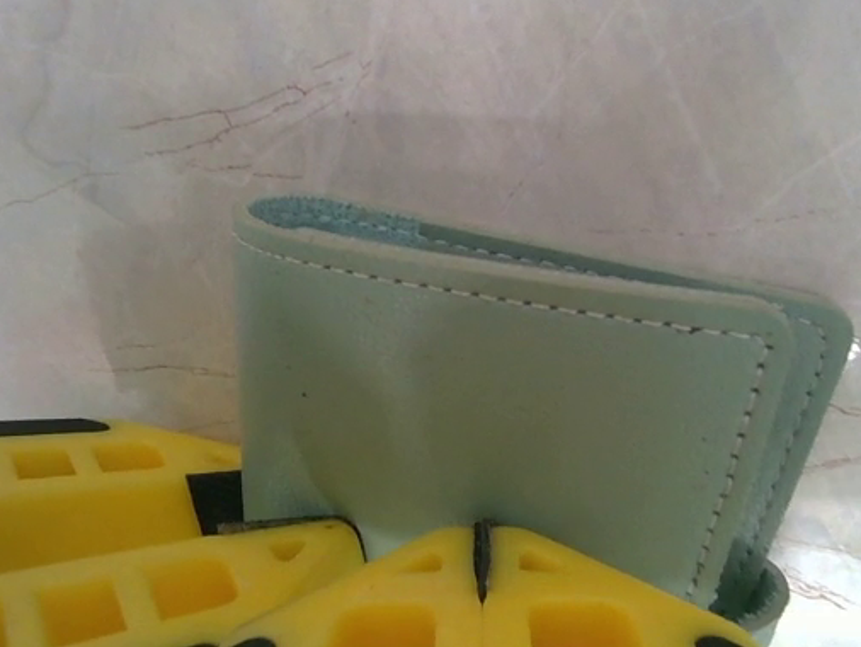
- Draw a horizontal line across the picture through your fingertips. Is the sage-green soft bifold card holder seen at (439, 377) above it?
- yes
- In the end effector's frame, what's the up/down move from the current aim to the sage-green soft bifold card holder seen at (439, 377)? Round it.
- 1 in up
